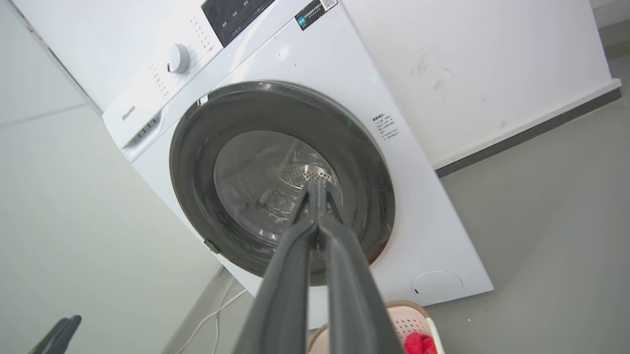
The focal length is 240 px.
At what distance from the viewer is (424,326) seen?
19.69 inches

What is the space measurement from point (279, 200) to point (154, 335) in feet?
3.390

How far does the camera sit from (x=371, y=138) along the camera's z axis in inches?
15.57

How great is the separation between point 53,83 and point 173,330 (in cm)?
134.7

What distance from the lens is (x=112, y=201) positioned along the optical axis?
1155 millimetres

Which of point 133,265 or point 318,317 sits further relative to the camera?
point 133,265

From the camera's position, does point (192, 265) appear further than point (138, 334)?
Yes

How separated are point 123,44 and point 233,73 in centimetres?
112.0

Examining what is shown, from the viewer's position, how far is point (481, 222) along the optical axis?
75.0 cm

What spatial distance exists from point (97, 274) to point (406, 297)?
121.7 centimetres

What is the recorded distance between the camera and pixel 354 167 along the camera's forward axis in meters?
0.426

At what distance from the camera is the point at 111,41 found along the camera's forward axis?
114.0 centimetres

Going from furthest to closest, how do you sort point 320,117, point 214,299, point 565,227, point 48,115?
point 214,299, point 48,115, point 565,227, point 320,117

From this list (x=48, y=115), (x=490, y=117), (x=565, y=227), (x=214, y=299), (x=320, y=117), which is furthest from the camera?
(x=214, y=299)

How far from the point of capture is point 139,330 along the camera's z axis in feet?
3.416

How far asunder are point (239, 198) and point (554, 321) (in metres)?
0.730

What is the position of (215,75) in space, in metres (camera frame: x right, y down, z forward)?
(-0.180, -0.186, 0.453)

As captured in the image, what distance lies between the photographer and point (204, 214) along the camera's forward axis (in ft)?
1.949

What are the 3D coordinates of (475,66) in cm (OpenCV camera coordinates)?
(57.4, -38.4, 84.0)

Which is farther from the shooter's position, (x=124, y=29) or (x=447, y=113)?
(x=124, y=29)

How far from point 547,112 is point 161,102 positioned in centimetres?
122.4

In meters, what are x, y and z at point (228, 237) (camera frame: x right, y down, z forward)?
(-0.213, 0.159, 0.616)

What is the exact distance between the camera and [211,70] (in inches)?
17.74
